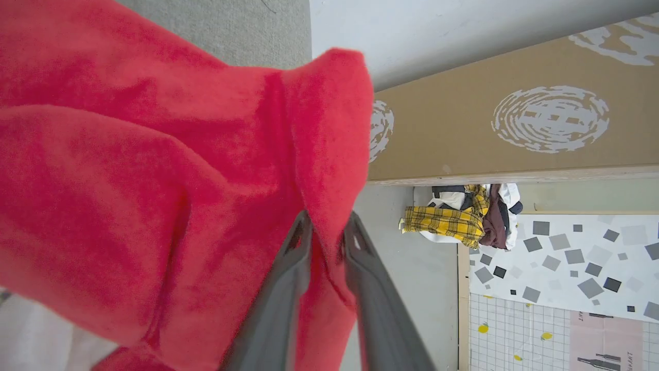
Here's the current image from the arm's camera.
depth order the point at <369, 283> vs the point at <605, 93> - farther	The point at <605, 93>
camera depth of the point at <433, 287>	1.290m
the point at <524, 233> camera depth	1.366m
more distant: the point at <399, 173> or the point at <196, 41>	The point at <399, 173>
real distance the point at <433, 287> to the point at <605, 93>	1.122m
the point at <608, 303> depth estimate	1.109m
